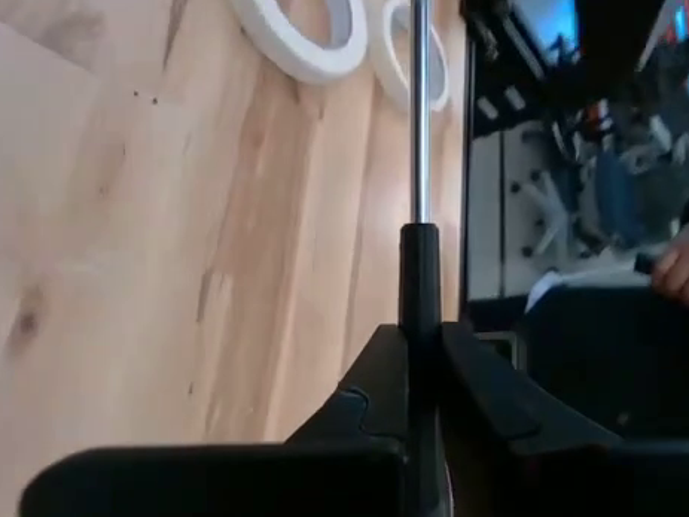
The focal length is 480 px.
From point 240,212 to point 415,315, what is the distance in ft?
0.611

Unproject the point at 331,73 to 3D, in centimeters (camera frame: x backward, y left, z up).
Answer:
(-31.9, 0.8, 12.1)

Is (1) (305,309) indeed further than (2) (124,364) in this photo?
Yes

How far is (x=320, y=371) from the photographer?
0.292 meters

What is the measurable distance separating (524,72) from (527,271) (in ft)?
7.109

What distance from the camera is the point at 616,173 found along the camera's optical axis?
2.612 metres

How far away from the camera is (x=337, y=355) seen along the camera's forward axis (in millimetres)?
305

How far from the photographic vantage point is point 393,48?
412mm

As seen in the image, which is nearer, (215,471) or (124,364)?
(215,471)

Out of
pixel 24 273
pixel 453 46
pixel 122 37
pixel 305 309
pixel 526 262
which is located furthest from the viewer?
pixel 526 262

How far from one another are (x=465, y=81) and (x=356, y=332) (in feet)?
1.080

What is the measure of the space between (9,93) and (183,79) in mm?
81

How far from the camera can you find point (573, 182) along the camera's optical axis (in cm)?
303.4

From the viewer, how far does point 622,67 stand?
0.323 feet

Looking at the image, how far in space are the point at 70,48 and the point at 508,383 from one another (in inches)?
9.05

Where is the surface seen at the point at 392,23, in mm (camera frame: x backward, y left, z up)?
(-411, -41, 202)

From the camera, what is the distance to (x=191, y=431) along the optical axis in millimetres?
227

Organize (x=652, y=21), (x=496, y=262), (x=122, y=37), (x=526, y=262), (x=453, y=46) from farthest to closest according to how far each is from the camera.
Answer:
(x=526, y=262) > (x=496, y=262) > (x=453, y=46) > (x=122, y=37) > (x=652, y=21)

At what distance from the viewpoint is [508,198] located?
2.609 meters

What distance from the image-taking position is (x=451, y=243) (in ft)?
1.420

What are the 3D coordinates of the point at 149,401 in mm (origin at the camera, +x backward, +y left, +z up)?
(-216, 85, -63)

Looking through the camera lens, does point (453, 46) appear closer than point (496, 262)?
Yes

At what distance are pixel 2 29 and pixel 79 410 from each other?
0.501 ft
